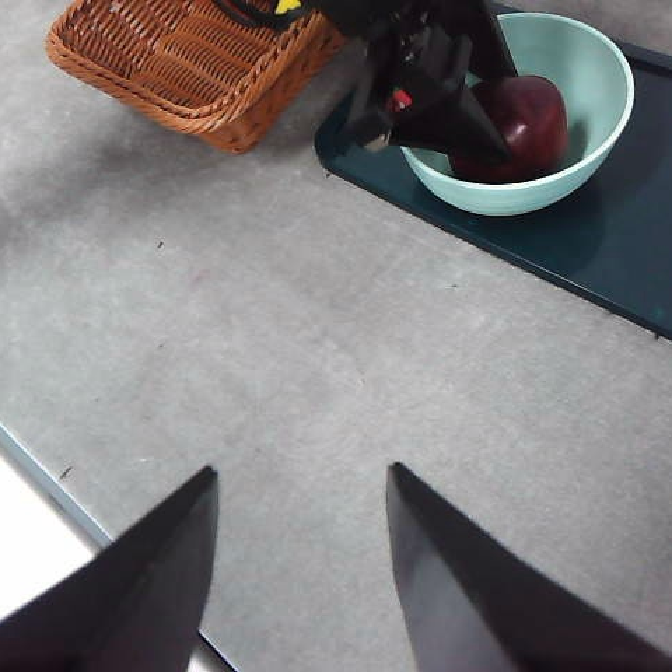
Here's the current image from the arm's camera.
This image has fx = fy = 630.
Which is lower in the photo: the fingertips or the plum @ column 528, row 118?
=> the fingertips
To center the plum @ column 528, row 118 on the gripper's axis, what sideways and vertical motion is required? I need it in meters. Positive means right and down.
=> 0.114, -0.058
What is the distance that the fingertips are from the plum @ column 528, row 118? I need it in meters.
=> 0.263
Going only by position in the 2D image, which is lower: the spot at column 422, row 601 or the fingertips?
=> the spot at column 422, row 601
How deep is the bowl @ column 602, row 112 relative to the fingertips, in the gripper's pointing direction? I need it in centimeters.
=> 25.0
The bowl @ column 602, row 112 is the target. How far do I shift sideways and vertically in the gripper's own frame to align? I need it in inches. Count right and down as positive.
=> 6.3, -2.4
